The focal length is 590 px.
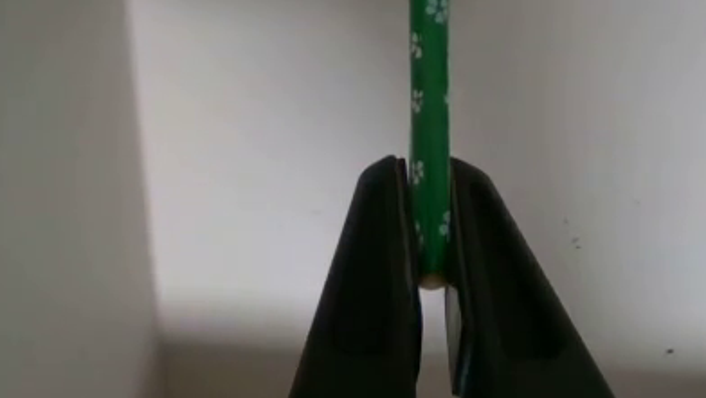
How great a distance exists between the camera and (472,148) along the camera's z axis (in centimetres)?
19.8

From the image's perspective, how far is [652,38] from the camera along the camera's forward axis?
0.180m

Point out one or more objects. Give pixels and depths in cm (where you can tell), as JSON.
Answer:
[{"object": "drawer floor", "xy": [670, 139], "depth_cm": 19.4}, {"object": "green patterned handle", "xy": [427, 33]}]

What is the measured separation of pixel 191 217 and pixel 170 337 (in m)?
0.057

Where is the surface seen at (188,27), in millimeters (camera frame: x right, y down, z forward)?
(-50, -53, 185)

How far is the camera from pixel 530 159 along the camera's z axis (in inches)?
7.87

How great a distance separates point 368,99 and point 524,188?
2.47 inches

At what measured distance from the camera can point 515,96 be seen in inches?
7.49

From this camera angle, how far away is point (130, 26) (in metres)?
0.186

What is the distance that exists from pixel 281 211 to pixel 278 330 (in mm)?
55

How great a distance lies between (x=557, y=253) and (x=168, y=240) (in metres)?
0.143

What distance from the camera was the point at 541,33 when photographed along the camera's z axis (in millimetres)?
181

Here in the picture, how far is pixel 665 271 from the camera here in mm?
217

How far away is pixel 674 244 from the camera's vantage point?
0.212 m

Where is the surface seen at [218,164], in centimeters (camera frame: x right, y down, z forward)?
(-4.5, -1.2, 20.6)
